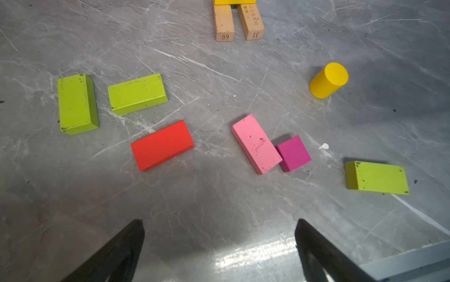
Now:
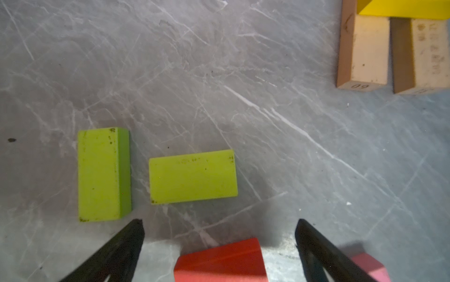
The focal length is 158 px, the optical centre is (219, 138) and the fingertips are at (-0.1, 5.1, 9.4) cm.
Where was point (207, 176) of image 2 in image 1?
[145, 88]
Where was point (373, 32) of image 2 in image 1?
[223, 11]
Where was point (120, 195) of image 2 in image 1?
[90, 110]
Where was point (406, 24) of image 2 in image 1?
[240, 7]
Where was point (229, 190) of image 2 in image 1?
[160, 93]
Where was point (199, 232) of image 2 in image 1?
[148, 130]
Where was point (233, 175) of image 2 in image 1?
[161, 85]
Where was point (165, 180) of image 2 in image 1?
[120, 95]
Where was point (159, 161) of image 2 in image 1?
[114, 86]
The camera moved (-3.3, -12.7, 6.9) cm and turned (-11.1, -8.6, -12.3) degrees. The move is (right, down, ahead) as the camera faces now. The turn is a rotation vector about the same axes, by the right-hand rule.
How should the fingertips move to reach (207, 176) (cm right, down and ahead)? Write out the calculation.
Match in image 1: (145, 88)
Lens distortion: small
With the camera's turn undone = (145, 88) rotated by (11.1, 8.6, 12.3) degrees = (183, 42)
Parallax in y = 42 - 176 = -134 px
Pixels from centre = 42 - 138 = -96 px
Depth = (focal length × move down - pixels from centre × move ahead) / parallax = (158 × (-12.7) - (-96) × 6.9) / (-134) = (-2006.6 - (-662.4)) / (-134) = -1344.2 / (-134) = 10.0 cm
Right of the camera = (x - centre x) × depth / focal length = (207 - 219) × 10.0 / 158 = -0.8 cm
Down from the camera = (y - centre y) × depth / focal length = (176 - 138) × 10.0 / 158 = 2.4 cm
Offset = (right, down, depth) - fingertips = (-0.8, 2.4, 10.0) - (-0.1, 5.1, 9.4) = (-0.7, -2.7, 0.6) cm
Is that point where the fingertips would close? no
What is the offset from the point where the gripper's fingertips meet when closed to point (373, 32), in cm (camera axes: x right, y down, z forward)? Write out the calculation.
Match in image 1: (223, 11)
Lens distortion: small
With the camera's turn undone = (223, 11) rotated by (11.1, 8.6, 12.3) degrees = (288, -47)
Parallax in x = 288 - 373 = -85 px
Pixels from centre = 288 - 219 = 69 px
Depth = (focal length × move right - pixels from centre × move ahead) / parallax = (158 × (-3.3) - 69 × 6.9) / (-85) = (-521.4 - 476.1) / (-85) = -997.5 / (-85) = 11.7 cm
Right of the camera ≈ 11.5 cm
Down from the camera ≈ -7.3 cm
Offset = (right, down, depth) - fingertips = (11.5, -7.3, 11.7) - (-0.1, 5.1, 9.4) = (11.6, -12.4, 2.3) cm
Is that point where the fingertips would close? no
